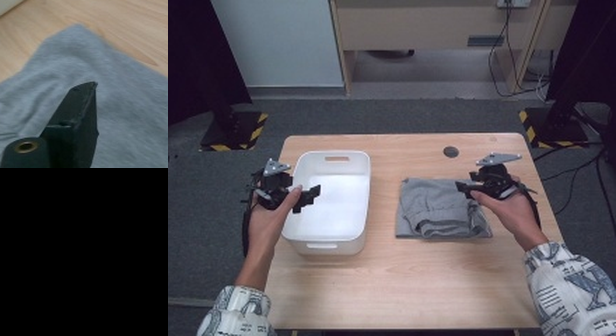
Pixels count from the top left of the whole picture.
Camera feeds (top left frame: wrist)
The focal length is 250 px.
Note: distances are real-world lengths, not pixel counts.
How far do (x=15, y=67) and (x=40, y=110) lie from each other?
8.0cm

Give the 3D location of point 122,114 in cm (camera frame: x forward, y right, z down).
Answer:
(21.0, 3.3, 2.6)

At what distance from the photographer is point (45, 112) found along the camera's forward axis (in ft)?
0.736

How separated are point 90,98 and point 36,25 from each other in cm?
24.6

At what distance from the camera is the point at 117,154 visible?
0.646ft

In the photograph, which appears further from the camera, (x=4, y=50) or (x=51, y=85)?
(x=4, y=50)

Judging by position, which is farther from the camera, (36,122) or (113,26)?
(113,26)

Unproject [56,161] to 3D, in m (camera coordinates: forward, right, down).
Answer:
(0.074, -0.007, 0.022)

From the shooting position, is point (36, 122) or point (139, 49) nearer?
point (36, 122)

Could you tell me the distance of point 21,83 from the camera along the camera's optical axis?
24.7cm

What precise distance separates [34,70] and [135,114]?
0.349 ft

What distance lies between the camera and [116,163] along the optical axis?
0.193 metres

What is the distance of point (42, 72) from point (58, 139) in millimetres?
175

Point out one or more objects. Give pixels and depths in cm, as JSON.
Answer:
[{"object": "cloth", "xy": [118, 138], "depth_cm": 20.3}]

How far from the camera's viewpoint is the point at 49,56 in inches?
9.88

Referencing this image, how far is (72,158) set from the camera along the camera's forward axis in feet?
0.240

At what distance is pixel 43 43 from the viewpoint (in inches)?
10.08

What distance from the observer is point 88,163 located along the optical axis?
0.085 meters
